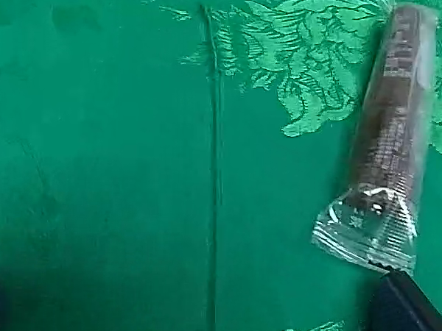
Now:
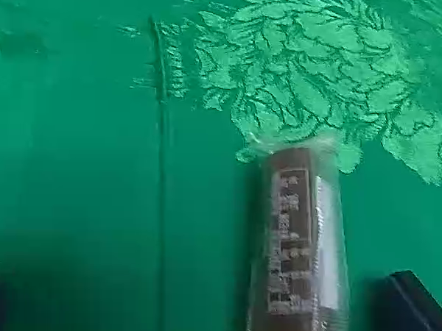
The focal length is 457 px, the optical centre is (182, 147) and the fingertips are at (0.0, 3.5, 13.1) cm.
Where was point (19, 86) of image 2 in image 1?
[73, 58]
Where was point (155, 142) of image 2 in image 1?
[207, 115]
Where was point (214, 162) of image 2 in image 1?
[263, 135]
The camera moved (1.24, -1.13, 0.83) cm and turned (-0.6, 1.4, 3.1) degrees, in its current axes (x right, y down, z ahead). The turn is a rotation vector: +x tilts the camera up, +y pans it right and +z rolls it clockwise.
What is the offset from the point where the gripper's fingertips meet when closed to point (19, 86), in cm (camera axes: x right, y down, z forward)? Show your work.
In image 1: (73, 58)
Lens distortion: too large to triangulate
Estimated depth ≈ 15.8 cm
Right of the camera ≈ -5.9 cm
Down from the camera ≈ -2.2 cm
Offset = (right, down, depth) − fingertips = (-5.9, -2.2, 15.8) − (0.0, 3.5, 13.1) = (-5.9, -5.7, 2.7) cm
If I closed now, would that point be between the fingertips? no
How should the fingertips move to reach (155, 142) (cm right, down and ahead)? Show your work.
In image 1: (207, 115)
Lens distortion: small
Corrected for the turn = (207, 115) rotated by (0.6, -1.4, -3.1) degrees = (194, 109)
Parallax in x = 194 − 155 = 39 px
Pixels from centre = 194 − 182 = 12 px
Depth = (focal length × move right − pixels from centre × move ahead) / parallax = (457 × 1.24 − 12 × 0.83) / 39 = (566.68 − 9.96) / 39 = 556.72 / 39 = 14.3 cm
Right of the camera = (x − centre x) × depth / focal length = (155 − 182) × 14.3 / 457 = -0.8 cm
Down from the camera = (y − centre y) × depth / focal length = (142 − 147) × 14.3 / 457 = -0.2 cm
Offset = (right, down, depth) − fingertips = (-0.8, -0.2, 14.3) − (0.0, 3.5, 13.1) = (-0.8, -3.7, 1.2) cm
If I closed now, would that point be between the fingertips? no
